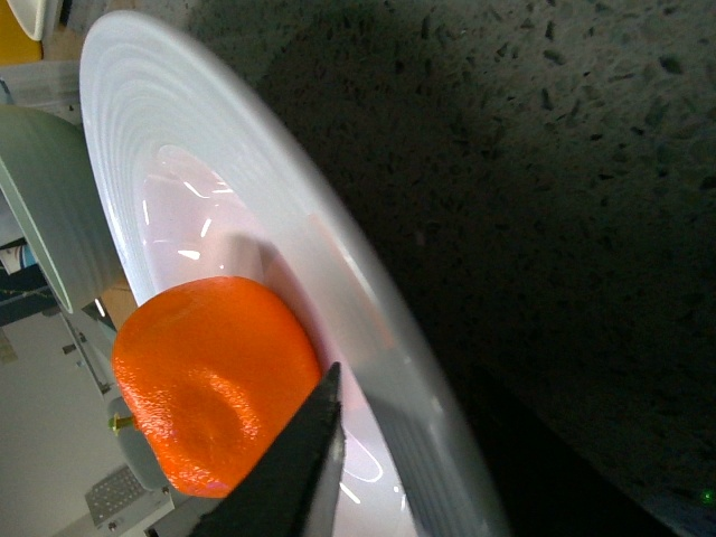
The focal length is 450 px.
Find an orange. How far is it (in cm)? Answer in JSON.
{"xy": [215, 364], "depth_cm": 12.5}
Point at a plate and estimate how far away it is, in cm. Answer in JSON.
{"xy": [209, 190], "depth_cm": 14.7}
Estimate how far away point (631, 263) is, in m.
0.072
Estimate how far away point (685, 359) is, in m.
0.071
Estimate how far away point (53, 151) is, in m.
0.234
